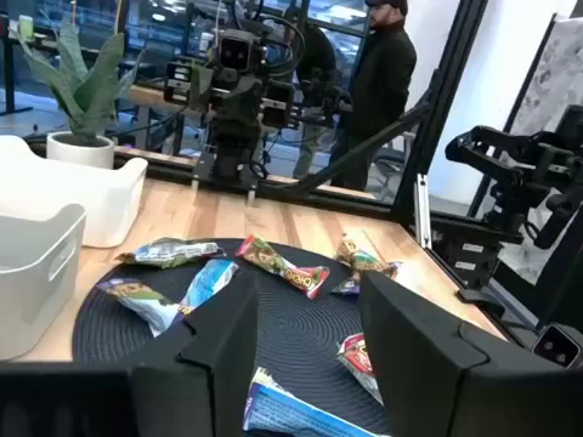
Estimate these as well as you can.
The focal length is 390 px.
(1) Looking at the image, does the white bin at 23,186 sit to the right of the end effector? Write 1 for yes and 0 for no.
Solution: 0
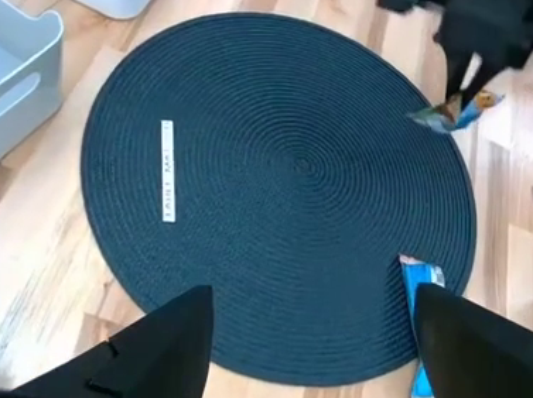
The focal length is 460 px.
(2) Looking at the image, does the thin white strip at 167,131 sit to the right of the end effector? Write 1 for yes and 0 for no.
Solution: 0
